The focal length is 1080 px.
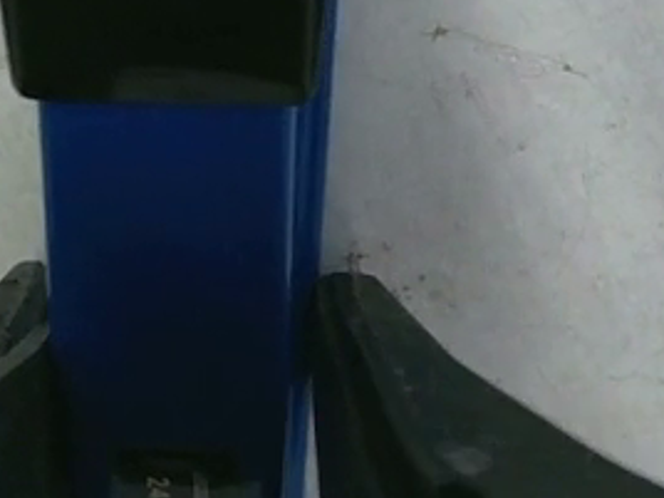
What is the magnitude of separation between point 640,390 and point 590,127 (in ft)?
0.132

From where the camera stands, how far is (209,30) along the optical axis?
8.4 cm

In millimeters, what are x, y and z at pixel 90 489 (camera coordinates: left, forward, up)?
(26, 117, -26)

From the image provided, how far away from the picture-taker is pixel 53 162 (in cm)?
9.7

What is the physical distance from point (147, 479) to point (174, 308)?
0.022 m

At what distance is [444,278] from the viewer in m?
0.154

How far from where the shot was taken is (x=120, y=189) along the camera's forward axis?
0.324ft

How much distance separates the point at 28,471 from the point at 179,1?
0.155 ft

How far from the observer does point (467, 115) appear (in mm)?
146

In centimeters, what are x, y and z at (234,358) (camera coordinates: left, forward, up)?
(1.0, 10.9, -1.1)

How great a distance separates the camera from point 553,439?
9.1 centimetres

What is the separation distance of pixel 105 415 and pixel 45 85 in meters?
0.040

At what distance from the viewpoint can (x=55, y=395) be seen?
11.2 centimetres

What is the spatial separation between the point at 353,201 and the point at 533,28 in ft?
0.109

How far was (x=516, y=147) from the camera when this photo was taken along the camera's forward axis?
0.148 m

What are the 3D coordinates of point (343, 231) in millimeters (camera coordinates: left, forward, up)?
(-1, 150, 3)

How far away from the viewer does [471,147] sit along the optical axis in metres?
0.148

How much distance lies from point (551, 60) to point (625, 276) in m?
0.033
